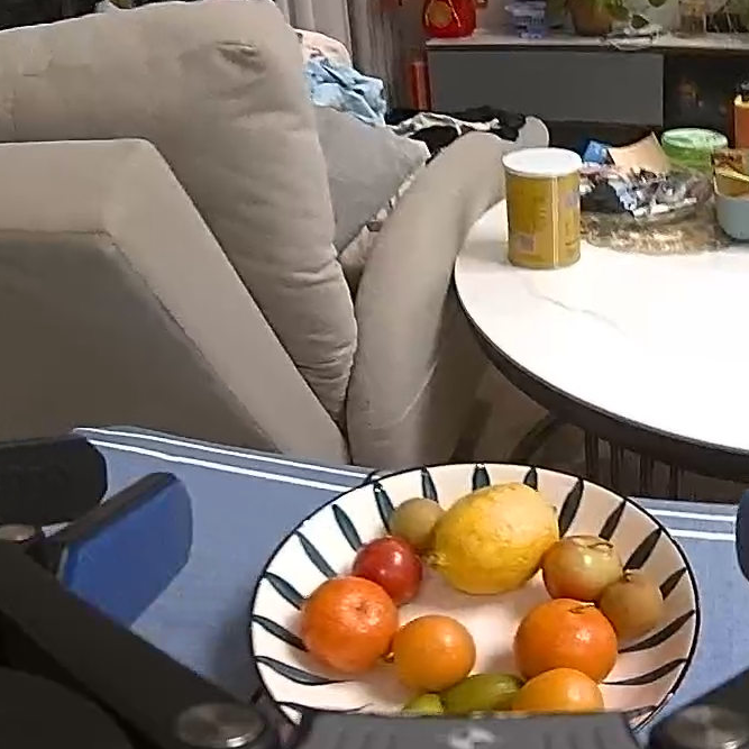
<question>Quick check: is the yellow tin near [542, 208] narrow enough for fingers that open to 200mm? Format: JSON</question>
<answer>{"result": true}</answer>
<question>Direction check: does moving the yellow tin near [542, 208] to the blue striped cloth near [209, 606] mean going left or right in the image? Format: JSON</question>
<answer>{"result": "left"}</answer>
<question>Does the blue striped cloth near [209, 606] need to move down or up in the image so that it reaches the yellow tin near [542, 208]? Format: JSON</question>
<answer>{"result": "up"}</answer>
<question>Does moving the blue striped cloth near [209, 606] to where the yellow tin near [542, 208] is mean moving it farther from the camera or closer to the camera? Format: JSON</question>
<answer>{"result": "farther"}</answer>
